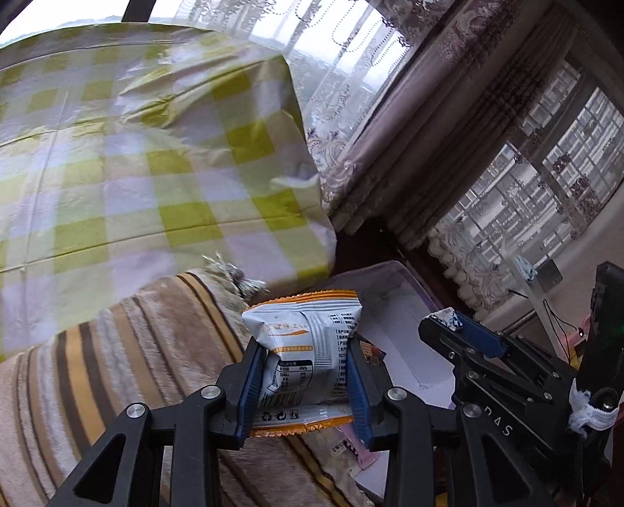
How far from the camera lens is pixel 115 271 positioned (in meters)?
0.164

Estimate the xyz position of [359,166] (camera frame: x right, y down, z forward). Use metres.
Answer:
(0.205, -0.380, 1.069)

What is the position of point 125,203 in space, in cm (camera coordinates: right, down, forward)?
(-18.4, -5.5, 20.7)

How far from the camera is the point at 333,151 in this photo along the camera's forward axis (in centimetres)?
121.3

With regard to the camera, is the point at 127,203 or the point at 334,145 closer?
the point at 127,203

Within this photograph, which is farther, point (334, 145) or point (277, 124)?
point (334, 145)

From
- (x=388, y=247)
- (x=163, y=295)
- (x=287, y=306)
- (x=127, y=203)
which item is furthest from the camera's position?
(x=388, y=247)

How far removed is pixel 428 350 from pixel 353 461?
24.3 cm

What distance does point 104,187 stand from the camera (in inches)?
8.00

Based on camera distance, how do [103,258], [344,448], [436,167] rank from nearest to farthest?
[103,258], [344,448], [436,167]

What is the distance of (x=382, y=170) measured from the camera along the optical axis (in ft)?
3.513

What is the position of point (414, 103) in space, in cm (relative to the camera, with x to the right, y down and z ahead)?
(40.2, -59.4, 84.2)

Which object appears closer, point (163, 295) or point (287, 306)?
point (287, 306)

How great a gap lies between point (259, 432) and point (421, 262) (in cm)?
188.6

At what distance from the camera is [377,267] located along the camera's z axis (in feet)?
1.304

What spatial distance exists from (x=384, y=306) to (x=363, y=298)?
0.153 feet

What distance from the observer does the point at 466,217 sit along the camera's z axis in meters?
1.499

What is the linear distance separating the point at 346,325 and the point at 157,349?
0.303 ft

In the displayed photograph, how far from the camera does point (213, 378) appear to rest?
0.360 ft

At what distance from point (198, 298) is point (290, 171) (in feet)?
0.753

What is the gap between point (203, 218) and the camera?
0.246m

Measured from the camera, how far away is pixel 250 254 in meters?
0.248

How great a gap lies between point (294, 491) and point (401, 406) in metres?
0.078
